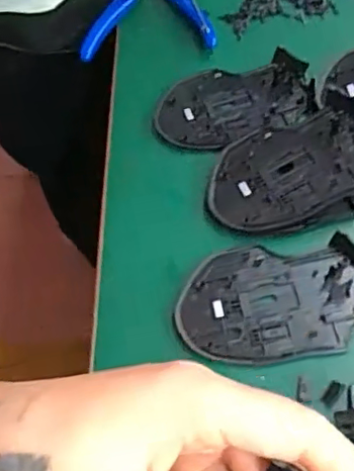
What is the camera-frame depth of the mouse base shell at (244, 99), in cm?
43.7
